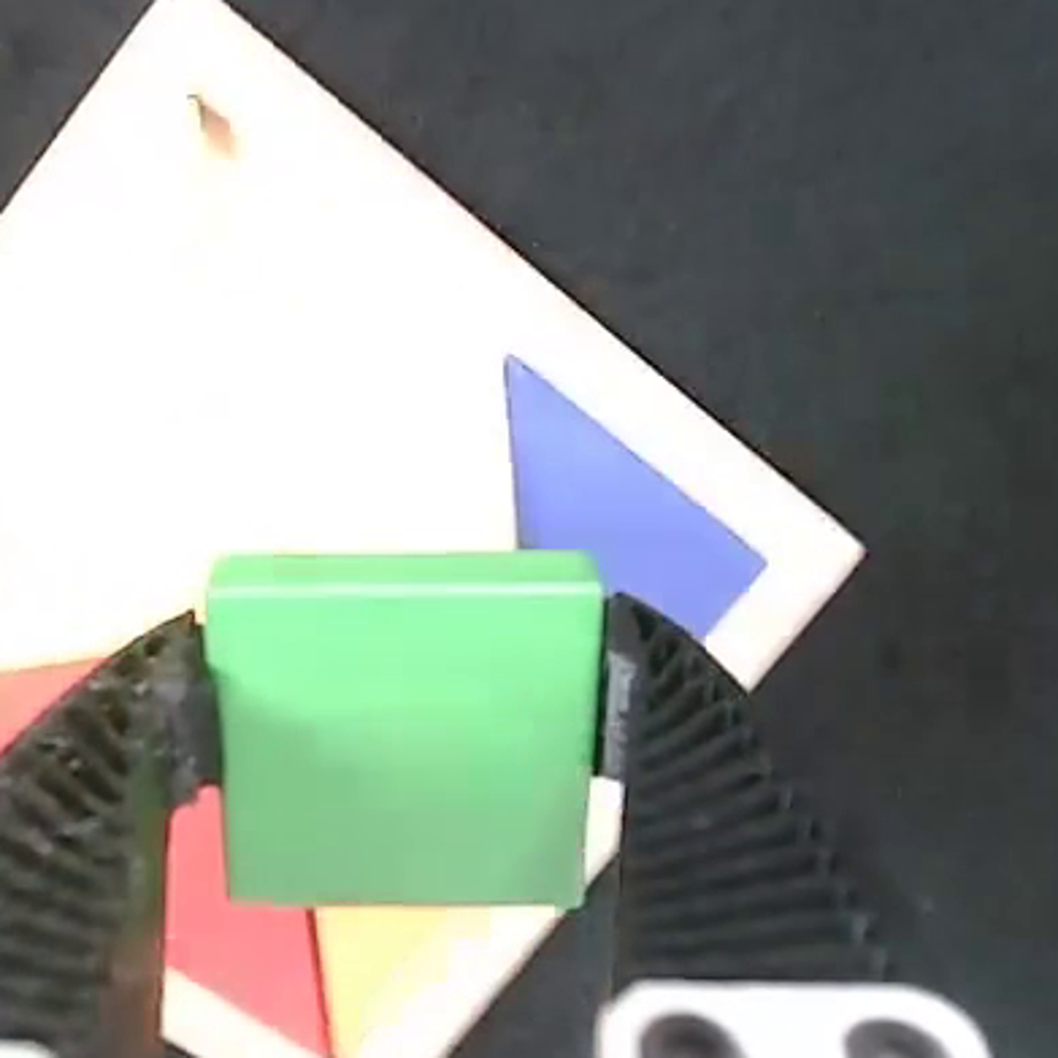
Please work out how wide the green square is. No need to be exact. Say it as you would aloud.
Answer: four centimetres
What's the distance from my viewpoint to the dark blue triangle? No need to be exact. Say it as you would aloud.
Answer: seventeen centimetres
